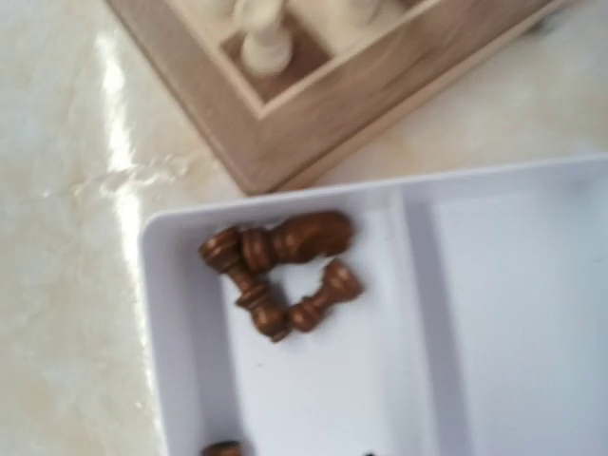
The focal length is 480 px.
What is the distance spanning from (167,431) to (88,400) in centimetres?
4.9

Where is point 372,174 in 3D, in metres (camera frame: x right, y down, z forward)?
(0.027, -0.020, 0.179)

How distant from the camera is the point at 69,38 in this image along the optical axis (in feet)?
0.647

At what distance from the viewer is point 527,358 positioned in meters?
0.164

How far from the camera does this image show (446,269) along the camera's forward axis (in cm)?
17.1

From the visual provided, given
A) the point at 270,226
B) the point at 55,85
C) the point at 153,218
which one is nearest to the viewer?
the point at 153,218

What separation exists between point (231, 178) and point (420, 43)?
8.5 centimetres

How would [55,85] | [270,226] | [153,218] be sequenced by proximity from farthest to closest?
[55,85]
[270,226]
[153,218]

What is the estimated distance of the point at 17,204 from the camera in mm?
188

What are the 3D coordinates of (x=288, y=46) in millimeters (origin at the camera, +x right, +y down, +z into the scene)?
(-4, -61, 158)

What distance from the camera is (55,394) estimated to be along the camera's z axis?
0.577ft

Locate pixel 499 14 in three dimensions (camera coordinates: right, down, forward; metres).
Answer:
(0.073, -0.078, 0.160)

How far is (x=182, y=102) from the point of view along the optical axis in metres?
0.169

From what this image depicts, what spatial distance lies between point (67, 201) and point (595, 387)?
219 millimetres

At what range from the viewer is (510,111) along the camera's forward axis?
17.9 cm

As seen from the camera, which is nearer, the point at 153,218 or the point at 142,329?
the point at 153,218

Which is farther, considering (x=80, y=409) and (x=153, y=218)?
(x=80, y=409)

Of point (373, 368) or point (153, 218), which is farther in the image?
point (373, 368)

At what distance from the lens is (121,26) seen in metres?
0.195

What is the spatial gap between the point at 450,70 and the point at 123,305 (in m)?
0.151

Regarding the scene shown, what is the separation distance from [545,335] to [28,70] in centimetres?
24.2

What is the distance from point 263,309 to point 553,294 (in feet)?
0.350

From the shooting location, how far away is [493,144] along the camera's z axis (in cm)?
17.7
